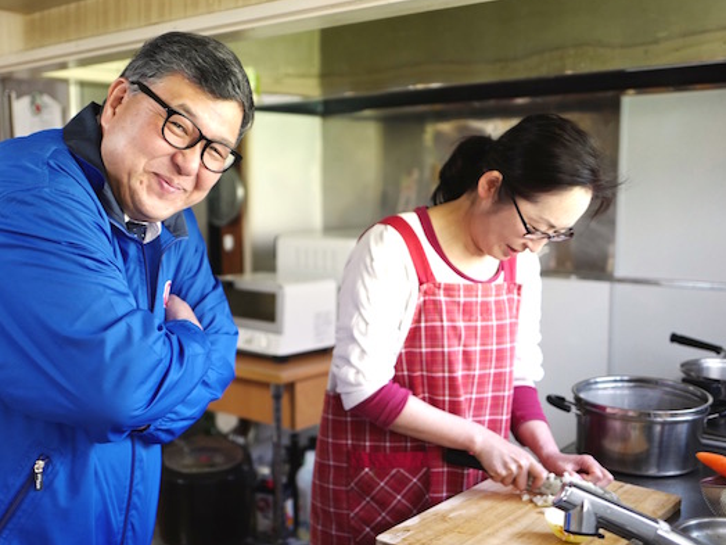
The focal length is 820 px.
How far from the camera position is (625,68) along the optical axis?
8.53 ft

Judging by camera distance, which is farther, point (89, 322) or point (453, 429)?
point (453, 429)

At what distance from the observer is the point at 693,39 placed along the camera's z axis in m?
2.47

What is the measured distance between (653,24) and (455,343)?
145 cm

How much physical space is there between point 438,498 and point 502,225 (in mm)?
558

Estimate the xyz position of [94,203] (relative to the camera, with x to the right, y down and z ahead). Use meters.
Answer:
(-0.39, -0.10, 1.16)

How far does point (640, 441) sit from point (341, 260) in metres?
1.85

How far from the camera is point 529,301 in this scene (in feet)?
5.98

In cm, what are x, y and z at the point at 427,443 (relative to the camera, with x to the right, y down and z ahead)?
(13, 35, 165)

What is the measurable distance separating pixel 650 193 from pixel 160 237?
6.39ft

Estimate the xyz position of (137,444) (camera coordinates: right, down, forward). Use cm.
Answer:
(-36, 27, 127)

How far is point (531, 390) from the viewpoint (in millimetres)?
1860

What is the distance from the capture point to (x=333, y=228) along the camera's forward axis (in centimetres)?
381

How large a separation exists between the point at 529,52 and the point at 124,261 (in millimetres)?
1946

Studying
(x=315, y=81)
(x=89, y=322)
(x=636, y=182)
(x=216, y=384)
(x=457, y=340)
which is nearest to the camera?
(x=89, y=322)

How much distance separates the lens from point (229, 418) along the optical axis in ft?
11.5

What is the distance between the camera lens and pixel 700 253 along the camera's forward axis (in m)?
2.71

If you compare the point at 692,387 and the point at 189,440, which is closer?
the point at 692,387

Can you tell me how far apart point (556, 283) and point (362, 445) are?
1.51 m

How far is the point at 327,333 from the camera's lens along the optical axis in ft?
10.1

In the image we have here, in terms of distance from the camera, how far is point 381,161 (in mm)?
3574

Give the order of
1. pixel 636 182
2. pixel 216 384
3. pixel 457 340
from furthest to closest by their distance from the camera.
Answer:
1. pixel 636 182
2. pixel 457 340
3. pixel 216 384
